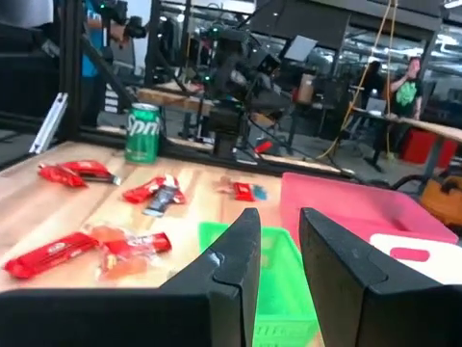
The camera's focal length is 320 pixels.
Input: Forward distance along the approach axis, fingertips to the green bin at (283,275)?
[1] 0.207 m
[2] 0.138 m
Output: 1
Input: Which way, up or down in its own camera frame, should the end effector shift to point directly at the green bin at (283,275)?
[1] down
[2] up
Output: 1
